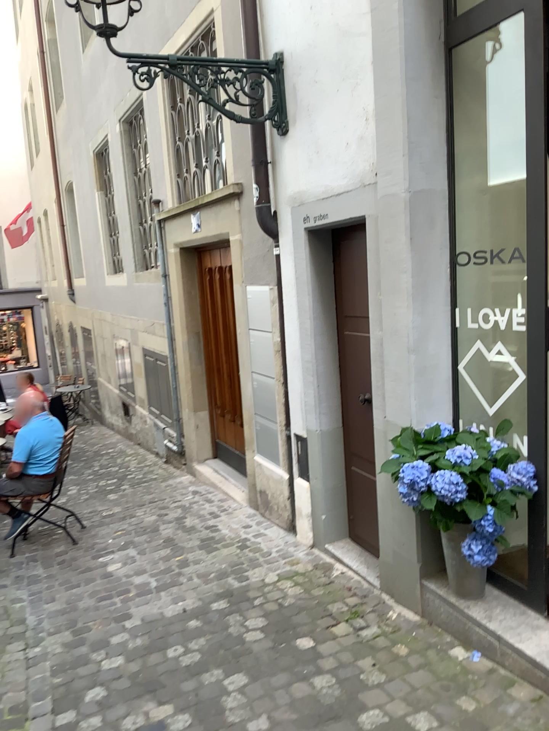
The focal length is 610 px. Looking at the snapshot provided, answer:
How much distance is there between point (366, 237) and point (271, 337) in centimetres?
125

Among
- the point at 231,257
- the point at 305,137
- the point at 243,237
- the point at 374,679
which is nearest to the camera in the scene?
the point at 374,679

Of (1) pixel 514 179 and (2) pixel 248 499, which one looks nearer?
(1) pixel 514 179

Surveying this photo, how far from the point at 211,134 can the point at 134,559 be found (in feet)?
10.4

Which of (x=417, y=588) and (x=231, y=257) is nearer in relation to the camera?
(x=417, y=588)

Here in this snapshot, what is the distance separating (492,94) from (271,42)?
1354 millimetres

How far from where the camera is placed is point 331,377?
3.59 metres

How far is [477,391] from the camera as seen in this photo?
2982 mm

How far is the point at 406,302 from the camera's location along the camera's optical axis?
267 cm

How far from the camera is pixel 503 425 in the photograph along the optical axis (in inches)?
100

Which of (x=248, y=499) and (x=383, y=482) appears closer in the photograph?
(x=383, y=482)

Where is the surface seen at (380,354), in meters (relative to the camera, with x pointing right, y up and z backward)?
(0.50, 0.04, -2.88)

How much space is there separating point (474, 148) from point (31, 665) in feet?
10.5

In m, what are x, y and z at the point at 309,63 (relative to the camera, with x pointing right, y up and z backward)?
(0.17, 1.57, -3.17)

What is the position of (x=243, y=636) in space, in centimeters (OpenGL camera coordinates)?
(-16, -131, -291)

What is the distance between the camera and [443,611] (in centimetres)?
270

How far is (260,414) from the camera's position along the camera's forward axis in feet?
14.4

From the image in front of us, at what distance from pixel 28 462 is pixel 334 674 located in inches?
117

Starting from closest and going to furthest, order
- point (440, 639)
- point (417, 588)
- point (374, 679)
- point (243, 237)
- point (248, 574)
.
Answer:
point (374, 679) < point (440, 639) < point (417, 588) < point (248, 574) < point (243, 237)

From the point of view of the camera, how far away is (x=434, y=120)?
2.61m

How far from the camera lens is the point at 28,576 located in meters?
4.04

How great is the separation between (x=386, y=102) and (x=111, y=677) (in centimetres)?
282

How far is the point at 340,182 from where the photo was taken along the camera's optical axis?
9.97 feet
